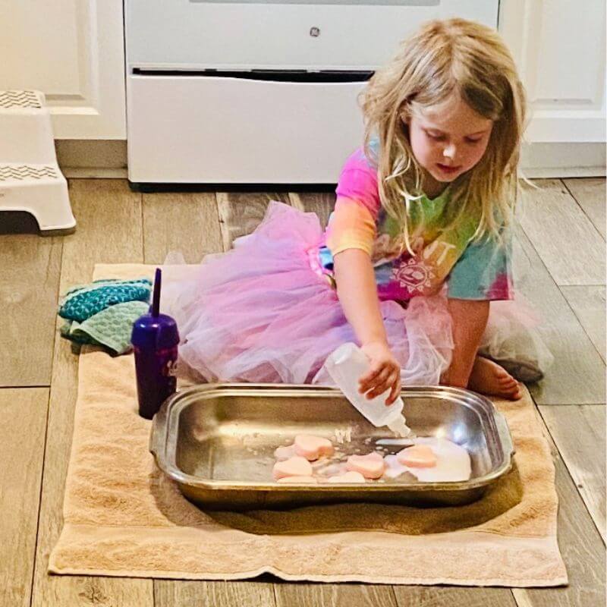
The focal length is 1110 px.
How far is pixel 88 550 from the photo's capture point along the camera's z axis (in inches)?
52.2

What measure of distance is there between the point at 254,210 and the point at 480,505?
3.58 feet

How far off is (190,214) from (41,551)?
111cm

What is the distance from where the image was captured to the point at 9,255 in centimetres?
209

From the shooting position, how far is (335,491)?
1.36 m

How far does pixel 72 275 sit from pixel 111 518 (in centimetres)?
74

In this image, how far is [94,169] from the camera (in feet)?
8.21

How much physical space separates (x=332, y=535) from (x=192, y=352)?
43cm

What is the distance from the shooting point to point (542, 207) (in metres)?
2.43

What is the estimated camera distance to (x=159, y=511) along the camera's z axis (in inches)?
55.2

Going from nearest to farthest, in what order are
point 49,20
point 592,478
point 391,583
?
point 391,583, point 592,478, point 49,20

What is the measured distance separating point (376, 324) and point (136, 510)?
409mm

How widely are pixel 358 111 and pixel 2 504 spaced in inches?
50.0

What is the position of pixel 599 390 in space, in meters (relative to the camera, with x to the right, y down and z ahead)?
(0.47, 0.14, 1.75)

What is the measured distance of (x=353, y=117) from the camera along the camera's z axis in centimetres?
238

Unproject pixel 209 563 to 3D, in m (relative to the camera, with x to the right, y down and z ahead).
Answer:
(-0.11, 0.31, 1.31)

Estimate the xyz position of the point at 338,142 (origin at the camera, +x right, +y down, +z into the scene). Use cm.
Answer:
(8, -35, 240)

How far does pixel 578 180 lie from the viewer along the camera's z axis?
8.48 ft

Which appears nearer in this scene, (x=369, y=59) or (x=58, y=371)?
(x=58, y=371)

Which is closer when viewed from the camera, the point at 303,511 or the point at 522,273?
the point at 303,511

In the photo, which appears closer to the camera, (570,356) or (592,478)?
(592,478)

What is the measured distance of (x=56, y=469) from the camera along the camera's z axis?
150 cm

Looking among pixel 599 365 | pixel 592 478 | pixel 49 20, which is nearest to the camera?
pixel 592 478
